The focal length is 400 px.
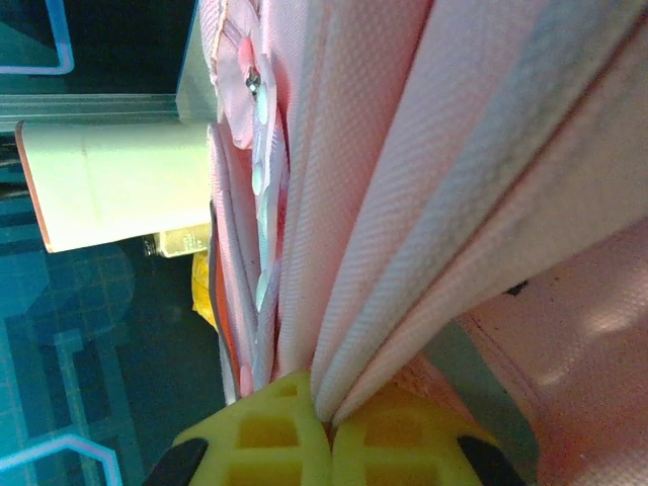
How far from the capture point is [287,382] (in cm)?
8.4

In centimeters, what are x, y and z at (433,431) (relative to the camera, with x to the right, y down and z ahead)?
(1.8, 3.0, 6.4)

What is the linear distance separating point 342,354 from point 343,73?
0.148 ft

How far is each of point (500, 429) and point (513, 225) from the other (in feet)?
0.190

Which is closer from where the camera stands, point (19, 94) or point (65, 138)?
point (65, 138)

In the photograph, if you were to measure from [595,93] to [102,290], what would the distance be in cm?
70.2

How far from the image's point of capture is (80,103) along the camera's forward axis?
0.640 meters

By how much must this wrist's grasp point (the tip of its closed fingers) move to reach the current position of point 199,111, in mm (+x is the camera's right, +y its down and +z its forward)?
(-178, -224, 461)

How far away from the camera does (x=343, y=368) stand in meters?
0.065

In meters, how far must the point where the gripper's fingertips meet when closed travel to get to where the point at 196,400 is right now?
0.639

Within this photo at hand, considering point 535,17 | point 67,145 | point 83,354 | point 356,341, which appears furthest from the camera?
point 83,354

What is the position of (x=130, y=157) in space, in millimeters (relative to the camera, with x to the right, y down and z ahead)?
(-206, -94, 415)

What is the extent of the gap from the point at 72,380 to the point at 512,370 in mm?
676

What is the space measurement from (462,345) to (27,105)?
2.484 feet

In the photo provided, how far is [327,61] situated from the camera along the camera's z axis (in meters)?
0.062

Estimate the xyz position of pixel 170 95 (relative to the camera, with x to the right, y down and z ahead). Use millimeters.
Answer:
(-276, -270, 701)

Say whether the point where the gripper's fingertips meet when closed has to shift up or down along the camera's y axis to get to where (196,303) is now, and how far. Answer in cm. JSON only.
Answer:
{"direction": "down", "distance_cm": 4.9}

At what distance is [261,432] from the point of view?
70 millimetres

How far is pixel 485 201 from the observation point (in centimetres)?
4.7

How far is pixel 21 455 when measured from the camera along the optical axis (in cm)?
54.3

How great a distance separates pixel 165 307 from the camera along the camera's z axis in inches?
25.99

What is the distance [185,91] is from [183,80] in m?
0.017

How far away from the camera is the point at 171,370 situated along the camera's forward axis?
646mm

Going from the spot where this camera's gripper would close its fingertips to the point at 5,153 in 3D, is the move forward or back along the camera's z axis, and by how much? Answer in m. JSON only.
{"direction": "forward", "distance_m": 0.296}

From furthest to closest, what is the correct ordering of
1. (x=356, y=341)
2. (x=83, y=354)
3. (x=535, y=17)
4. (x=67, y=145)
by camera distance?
(x=83, y=354) → (x=67, y=145) → (x=356, y=341) → (x=535, y=17)

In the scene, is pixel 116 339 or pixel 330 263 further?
pixel 116 339

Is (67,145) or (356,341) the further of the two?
(67,145)
